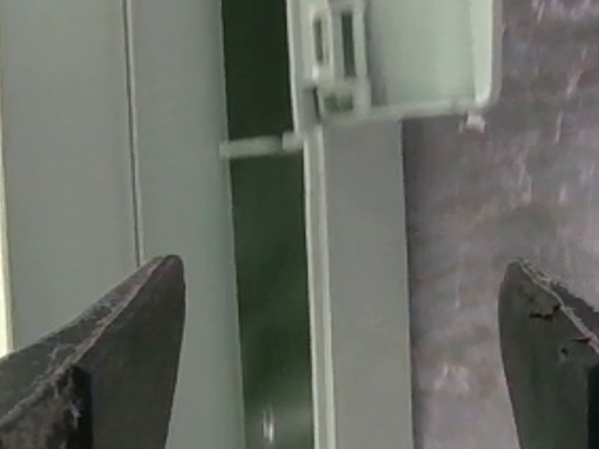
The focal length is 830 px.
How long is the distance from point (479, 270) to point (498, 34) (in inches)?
5.24

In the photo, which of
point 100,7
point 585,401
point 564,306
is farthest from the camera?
point 100,7

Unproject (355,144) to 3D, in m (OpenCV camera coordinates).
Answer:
(0.018, -0.026, 0.262)

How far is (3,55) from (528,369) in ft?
0.459

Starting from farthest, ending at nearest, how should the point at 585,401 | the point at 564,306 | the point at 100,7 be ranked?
the point at 100,7 > the point at 564,306 > the point at 585,401

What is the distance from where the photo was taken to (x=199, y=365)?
0.251 metres

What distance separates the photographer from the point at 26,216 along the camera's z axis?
0.653 ft

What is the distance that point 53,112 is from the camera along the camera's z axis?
206 mm

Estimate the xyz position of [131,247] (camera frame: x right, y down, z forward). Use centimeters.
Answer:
(-4.5, 0.6, 22.8)

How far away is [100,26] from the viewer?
0.716 feet

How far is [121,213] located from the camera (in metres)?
0.225

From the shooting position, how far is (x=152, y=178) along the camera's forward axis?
23.6cm

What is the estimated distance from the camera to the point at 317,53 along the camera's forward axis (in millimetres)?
238

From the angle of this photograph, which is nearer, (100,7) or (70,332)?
(70,332)

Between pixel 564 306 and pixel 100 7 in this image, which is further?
pixel 100 7

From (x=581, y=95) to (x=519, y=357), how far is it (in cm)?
20.6

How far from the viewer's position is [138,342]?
0.376 feet

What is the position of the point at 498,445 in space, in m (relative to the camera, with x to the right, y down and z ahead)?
(0.080, 0.088, 0.331)

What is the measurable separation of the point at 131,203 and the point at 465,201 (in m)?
0.152

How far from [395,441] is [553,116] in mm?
136

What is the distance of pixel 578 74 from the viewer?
305mm

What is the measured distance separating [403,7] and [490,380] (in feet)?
0.536
